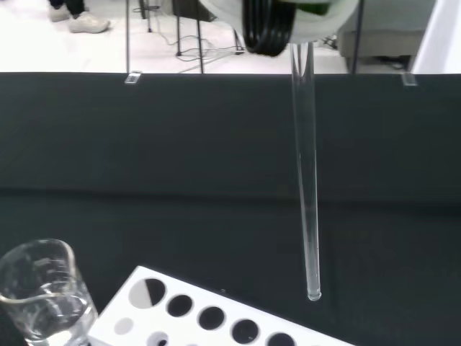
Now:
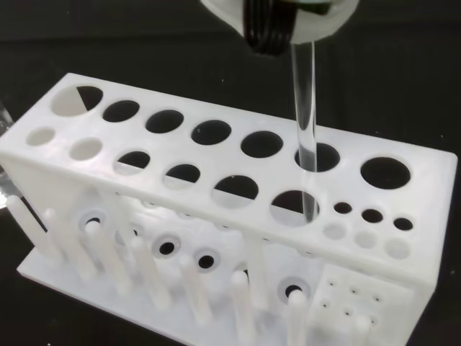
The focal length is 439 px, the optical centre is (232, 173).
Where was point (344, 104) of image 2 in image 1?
[337, 274]
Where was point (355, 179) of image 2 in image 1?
out of view
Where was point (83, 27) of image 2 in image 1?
[128, 181]
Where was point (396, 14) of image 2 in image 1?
[377, 190]
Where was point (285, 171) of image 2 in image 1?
out of view
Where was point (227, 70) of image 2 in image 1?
[245, 233]
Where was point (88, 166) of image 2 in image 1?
out of view
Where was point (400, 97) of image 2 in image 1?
[380, 271]
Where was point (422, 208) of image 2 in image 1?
out of view
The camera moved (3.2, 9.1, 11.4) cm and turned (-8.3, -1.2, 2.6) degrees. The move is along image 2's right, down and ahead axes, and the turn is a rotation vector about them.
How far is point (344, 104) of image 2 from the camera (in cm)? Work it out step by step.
In image 1: (337, 274)
Lens distortion: small
Without the rotation = (337, 274) rotated by (8.3, 1.2, -2.6) degrees = (347, 204)
Disparity in y = 204 - 104 = 100 px
Pixels from centre = 204 - 173 = 31 px
Depth = (focal length * move down - pixels from centre * move ahead) / disparity = (439 * 9.1 - 31 * 11.4) / 100 = (3994.9 - 353.4) / 100 = 3641.5 / 100 = 36.4 cm
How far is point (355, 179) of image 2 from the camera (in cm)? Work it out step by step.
In image 1: out of view, so can't triangulate
Estimated depth ~ 20.1 cm
